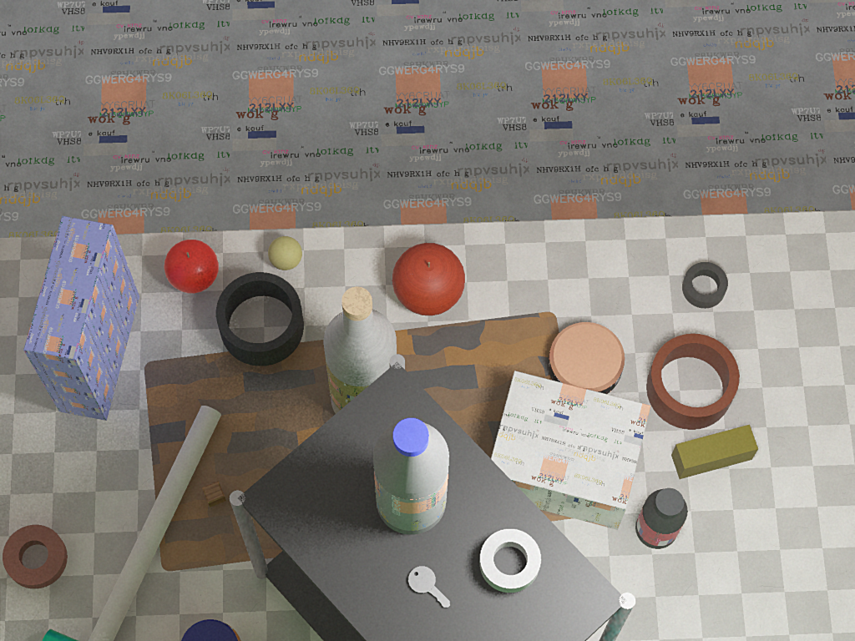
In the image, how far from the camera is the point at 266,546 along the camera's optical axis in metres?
2.05

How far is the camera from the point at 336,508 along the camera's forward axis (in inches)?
68.69

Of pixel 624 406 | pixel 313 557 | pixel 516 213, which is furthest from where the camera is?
pixel 516 213

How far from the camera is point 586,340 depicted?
2097 millimetres

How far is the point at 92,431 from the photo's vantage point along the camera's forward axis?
2.09 meters

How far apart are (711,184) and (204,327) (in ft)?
4.07

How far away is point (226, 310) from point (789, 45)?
146.9 centimetres

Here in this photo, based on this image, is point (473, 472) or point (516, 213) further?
point (516, 213)

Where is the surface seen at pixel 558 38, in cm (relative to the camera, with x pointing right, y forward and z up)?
(22.6, 320.7, 48.8)

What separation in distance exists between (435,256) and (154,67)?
1246 millimetres

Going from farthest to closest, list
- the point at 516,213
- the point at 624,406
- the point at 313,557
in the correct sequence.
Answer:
the point at 516,213
the point at 624,406
the point at 313,557

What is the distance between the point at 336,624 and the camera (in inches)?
78.80

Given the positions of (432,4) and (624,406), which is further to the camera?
(432,4)

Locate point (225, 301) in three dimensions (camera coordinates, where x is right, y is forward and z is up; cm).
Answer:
(-22.9, 209.7, 2.1)

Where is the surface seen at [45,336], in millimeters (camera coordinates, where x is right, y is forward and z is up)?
(-394, 1910, -17)

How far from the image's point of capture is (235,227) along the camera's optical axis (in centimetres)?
307.6

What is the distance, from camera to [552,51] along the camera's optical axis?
319.8cm

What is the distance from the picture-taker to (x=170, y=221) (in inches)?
121.21

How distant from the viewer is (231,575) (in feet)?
6.67

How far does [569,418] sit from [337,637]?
1.129 feet

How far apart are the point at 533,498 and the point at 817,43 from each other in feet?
4.82

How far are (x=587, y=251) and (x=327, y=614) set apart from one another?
52.5cm
